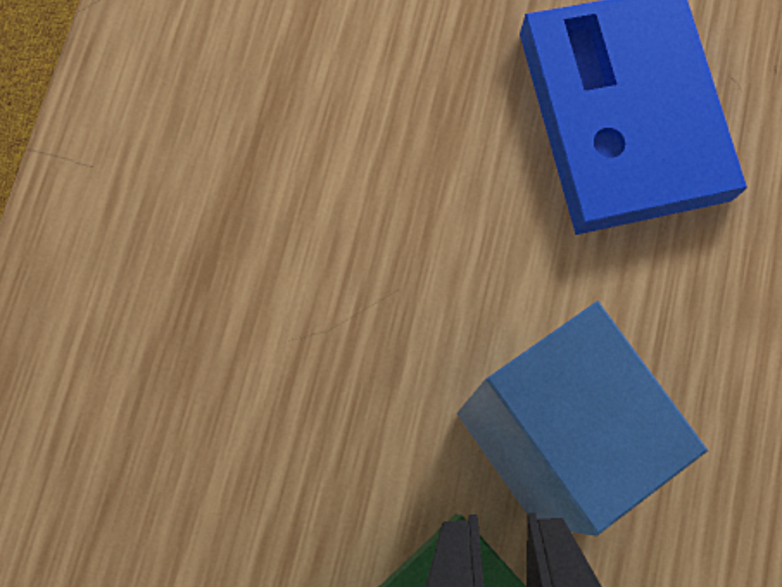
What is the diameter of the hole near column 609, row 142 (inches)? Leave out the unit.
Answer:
0.5
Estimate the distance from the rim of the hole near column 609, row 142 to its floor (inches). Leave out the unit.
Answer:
0.2
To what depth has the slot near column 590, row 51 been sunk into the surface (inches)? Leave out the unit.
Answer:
0.4
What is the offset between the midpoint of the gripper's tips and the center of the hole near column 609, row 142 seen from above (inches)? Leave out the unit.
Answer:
5.9
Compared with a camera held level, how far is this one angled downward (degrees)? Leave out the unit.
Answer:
76
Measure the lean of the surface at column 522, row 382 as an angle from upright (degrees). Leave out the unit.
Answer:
90
